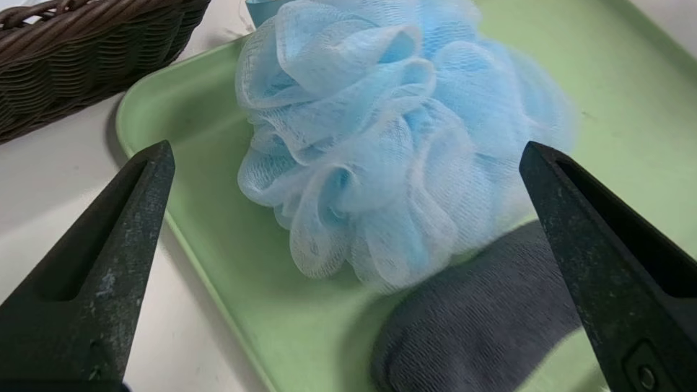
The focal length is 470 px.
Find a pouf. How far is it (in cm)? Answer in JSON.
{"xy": [381, 120], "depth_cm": 16.0}
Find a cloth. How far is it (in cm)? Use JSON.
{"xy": [469, 337], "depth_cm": 19.1}
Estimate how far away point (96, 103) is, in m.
0.259
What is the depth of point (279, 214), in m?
0.205
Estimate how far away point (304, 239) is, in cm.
19.1
